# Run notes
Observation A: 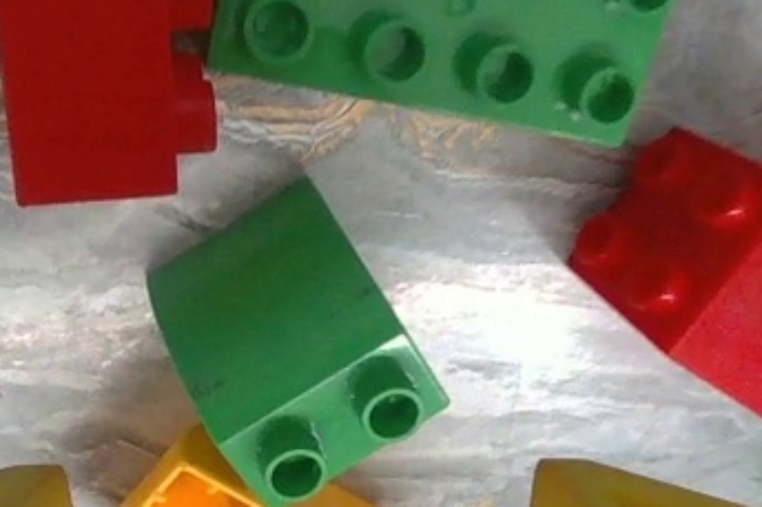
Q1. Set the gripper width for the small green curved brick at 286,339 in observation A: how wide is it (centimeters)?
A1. 3.1

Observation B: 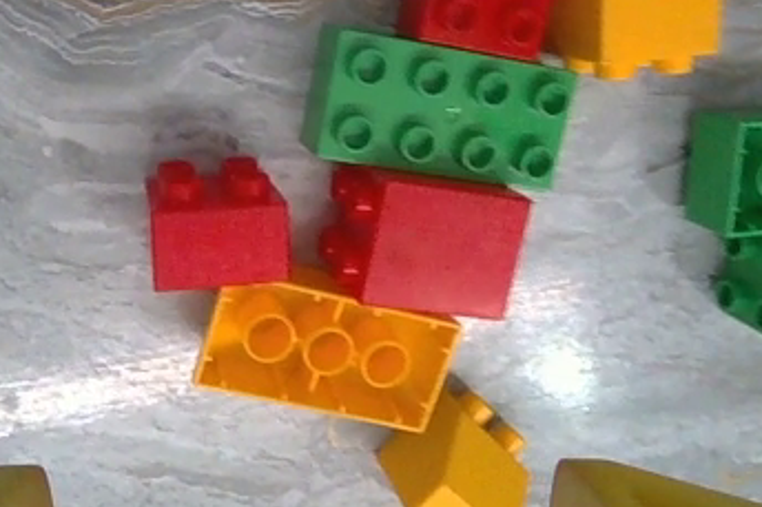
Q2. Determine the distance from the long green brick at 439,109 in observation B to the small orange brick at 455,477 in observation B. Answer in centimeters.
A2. 9.7

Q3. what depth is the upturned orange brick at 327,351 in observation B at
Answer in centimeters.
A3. 22.6

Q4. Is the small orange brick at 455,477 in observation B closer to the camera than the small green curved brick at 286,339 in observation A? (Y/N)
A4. N

